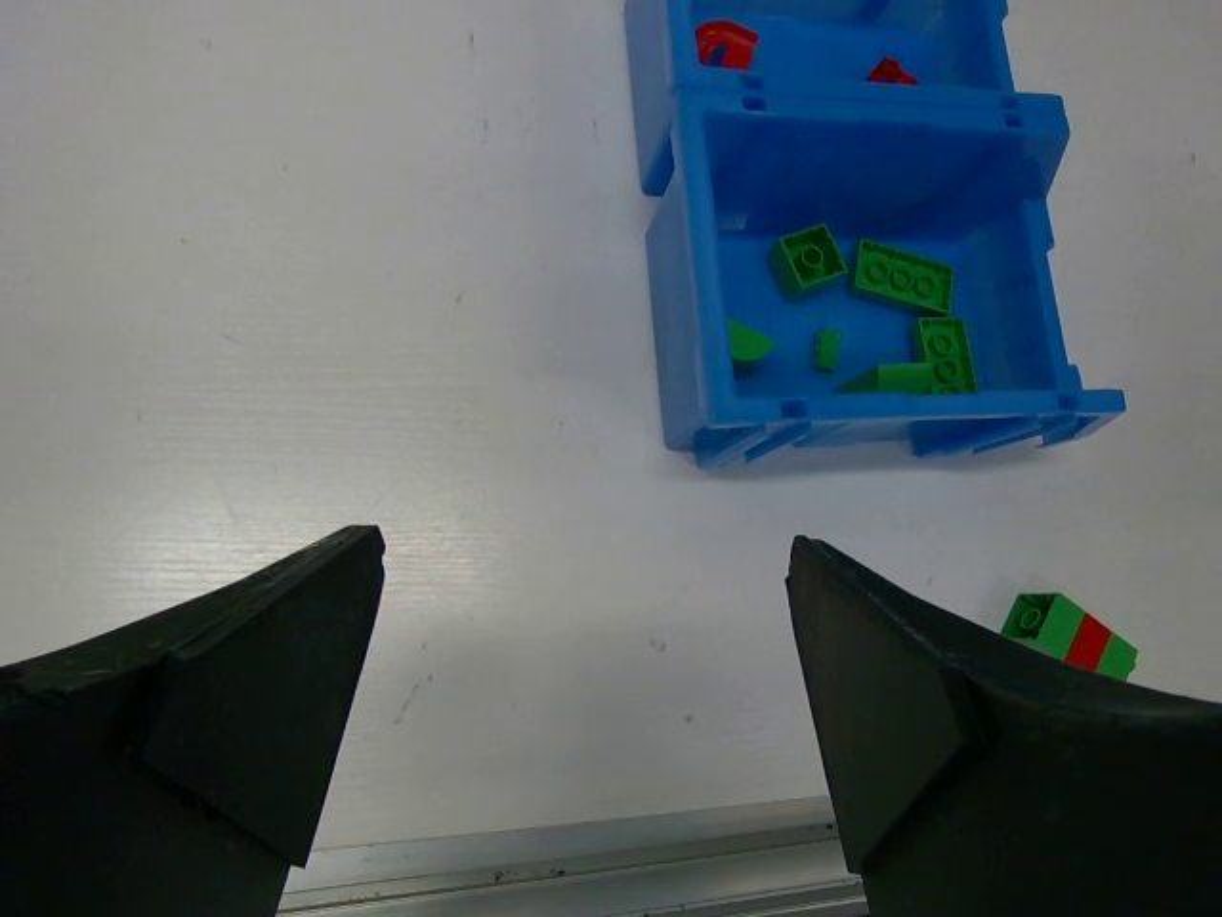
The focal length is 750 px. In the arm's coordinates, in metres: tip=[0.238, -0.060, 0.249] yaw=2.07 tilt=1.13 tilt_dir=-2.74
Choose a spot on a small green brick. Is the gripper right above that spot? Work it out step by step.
Small green brick: pixel (892, 377)
Where the gripper would land: (498, 606)
Error right in the picture ≈ 0.194 m
Error up in the picture ≈ 0.118 m
Picture right, in the arm's axes = (cos(yaw), sin(yaw)) = (cos(2.07), sin(2.07)) = (-0.479, 0.878)
Picture up, in the arm's axes = (-sin(yaw), cos(yaw)) = (-0.878, -0.479)
Move = error right × picture right + error up × picture up = 0.194 × (-0.479, 0.878) + 0.118 × (-0.878, -0.479) = (-0.197, 0.114) m
Goal = tip + move = (0.238, -0.060) + (-0.197, 0.114) = (0.041, 0.054) m
Length of the move = √((-0.197)² + 0.114²) = 0.228 m
Lined up (within 0.02 m)? 0.228 ≥ 0.02, so no
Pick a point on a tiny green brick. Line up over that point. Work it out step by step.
Tiny green brick: pixel (829, 339)
Where the gripper would land: (498, 606)
Error right in the picture ≈ 0.179 m
Error up in the picture ≈ 0.153 m
Picture right, in the arm's axes = (cos(yaw), sin(yaw)) = (cos(2.07), sin(2.07)) = (-0.479, 0.878)
Picture up, in the arm's axes = (-sin(yaw), cos(yaw)) = (-0.878, -0.479)
Move = error right × picture right + error up × picture up = 0.179 × (-0.479, 0.878) + 0.153 × (-0.878, -0.479) = (-0.220, 0.084) m
Goal = tip + move = (0.238, -0.060) + (-0.220, 0.084) = (0.018, 0.024) m
Length of the move = √((-0.220)² + 0.084²) = 0.235 m
Already lined up (within 0.02 m)? 0.235 ≥ 0.02, so no
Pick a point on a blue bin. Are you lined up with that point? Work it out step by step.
Blue bin: pixel (944, 182)
Where the gripper would land: (498, 606)
Error right in the picture ≈ 0.221 m
Error up in the picture ≈ 0.223 m
Picture right, in the arm's axes = (cos(yaw), sin(yaw)) = (cos(2.07), sin(2.07)) = (-0.479, 0.878)
Picture up, in the arm's axes = (-sin(yaw), cos(yaw)) = (-0.878, -0.479)
Move = error right × picture right + error up × picture up = 0.221 × (-0.479, 0.878) + 0.223 × (-0.878, -0.479) = (-0.302, 0.087) m
Goal = tip + move = (0.238, -0.060) + (-0.302, 0.087) = (-0.064, 0.027) m
Length of the move = √((-0.302)² + 0.087²) = 0.314 m
Lined up (within 0.02 m)? 0.314 ≥ 0.02, so no
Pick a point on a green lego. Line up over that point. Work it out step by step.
Green lego: pixel (892, 276)
Where the gripper would land: (498, 606)
Error right in the picture ≈ 0.222 m
Error up in the picture ≈ 0.196 m
Picture right, in the arm's axes = (cos(yaw), sin(yaw)) = (cos(2.07), sin(2.07)) = (-0.479, 0.878)
Picture up, in the arm's axes = (-sin(yaw), cos(yaw)) = (-0.878, -0.479)
Move = error right × picture right + error up × picture up = 0.222 × (-0.479, 0.878) + 0.196 × (-0.878, -0.479) = (-0.278, 0.101) m
Goal = tip + move = (0.238, -0.060) + (-0.278, 0.101) = (-0.040, 0.041) m
Length of the move = √((-0.278)² + 0.101²) = 0.296 m
Already lined up (within 0.02 m)? 0.296 ≥ 0.02, so no
